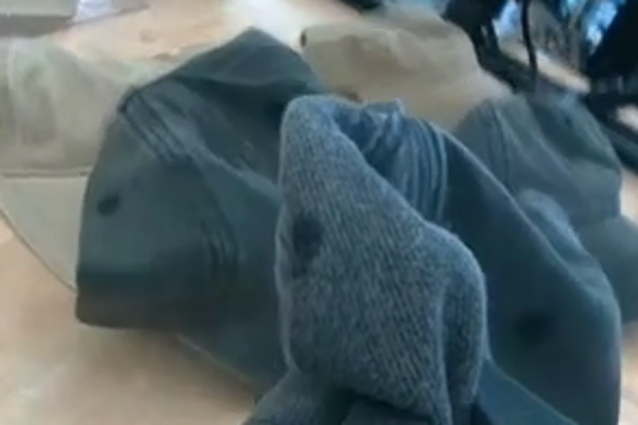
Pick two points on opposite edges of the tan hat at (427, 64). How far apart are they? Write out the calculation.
Actual span ≈ 17.2 cm
Endpoints: (312, 28), (506, 89)
Apparent span = sqrt((506 - 312)^2 + (89 - 28)^2) = 203 px
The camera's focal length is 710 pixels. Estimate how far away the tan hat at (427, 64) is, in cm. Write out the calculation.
Depth = focal length * actual span / apparent span = 710 * 17.2 / 203 = 60.2 cm
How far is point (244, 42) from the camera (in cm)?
36.9
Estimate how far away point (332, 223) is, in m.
0.101
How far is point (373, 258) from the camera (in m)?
0.096
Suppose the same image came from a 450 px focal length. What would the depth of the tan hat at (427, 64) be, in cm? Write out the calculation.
Depth = focal length * actual span / apparent span = 450 * 17.2 / 203 = 38.1 cm
